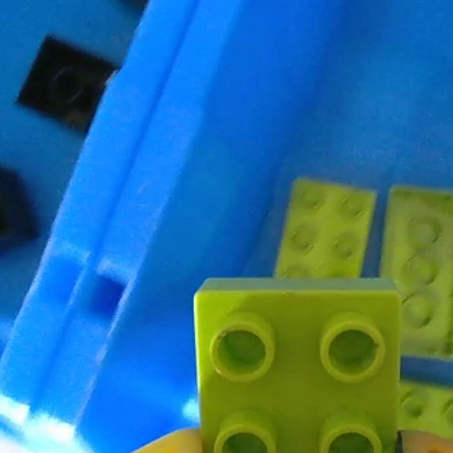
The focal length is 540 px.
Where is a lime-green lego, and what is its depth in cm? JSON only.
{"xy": [299, 399], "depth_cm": 8.1}
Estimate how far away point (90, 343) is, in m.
0.117
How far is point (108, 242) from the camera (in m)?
0.117
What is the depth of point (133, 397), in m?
0.144
